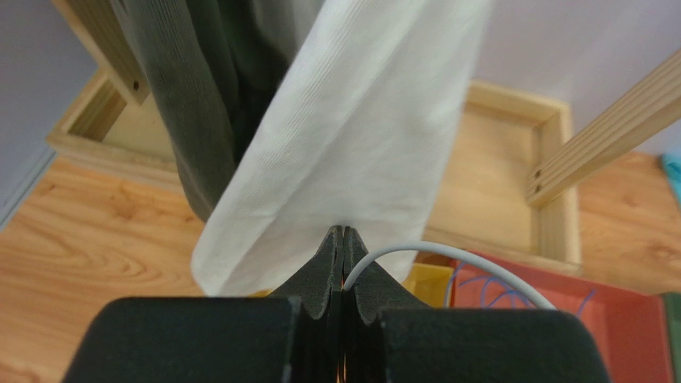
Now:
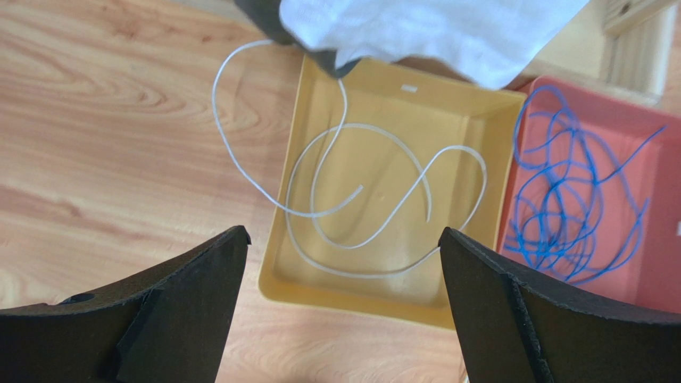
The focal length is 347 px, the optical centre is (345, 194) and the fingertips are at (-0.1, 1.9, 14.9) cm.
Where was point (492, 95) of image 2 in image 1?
[423, 268]
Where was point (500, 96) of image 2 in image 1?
[432, 269]
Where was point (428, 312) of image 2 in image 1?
out of view
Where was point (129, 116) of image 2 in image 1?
[111, 285]
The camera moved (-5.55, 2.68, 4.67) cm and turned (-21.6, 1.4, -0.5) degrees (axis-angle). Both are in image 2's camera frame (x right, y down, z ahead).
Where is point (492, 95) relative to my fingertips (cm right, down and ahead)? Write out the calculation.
Same point in image 1: (423, 268)
Lens distortion: small
With the camera's turn undone = (423, 268) rotated by (21.6, -1.4, 0.5) degrees = (413, 136)
Parallax in x = 413 − 492 = -79 px
Pixels from centre = 413 − 345 = 68 px
Depth = (focal length × move right − pixels from centre × move ahead) ÷ parallax = (347 × (-5.55) − 68 × 4.67) ÷ (-79) = (-1925.85 − 317.56) ÷ (-79) = -2243.41 ÷ (-79) = 28.4 cm
Right of the camera = (x − centre x) × depth ÷ focal length = (492 − 345) × 28.4 ÷ 347 = 12.0 cm
Down from the camera = (y − centre y) × depth ÷ focal length = (95 − 194) × 28.4 ÷ 347 = -8.1 cm
Offset = (right, down, depth) − fingertips = (12.0, -8.1, 28.4) − (-0.1, 1.9, 14.9) = (12.1, -10.0, 13.5) cm
Is that point where the fingertips would close? no
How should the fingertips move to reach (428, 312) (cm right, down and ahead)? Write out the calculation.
Same point in image 1: out of view, so can't triangulate
Depth by eye ≈ 30.9 cm
Right of the camera = (x − centre x) × depth ÷ focal length = (428 − 345) × 30.9 ÷ 347 = 7.4 cm
Down from the camera = (y − centre y) × depth ÷ focal length = (312 − 194) × 30.9 ÷ 347 = 10.5 cm
Offset = (right, down, depth) − fingertips = (7.4, 10.5, 30.9) − (-0.1, 1.9, 14.9) = (7.5, 8.6, 16.0) cm
Is that point where the fingertips would close? no
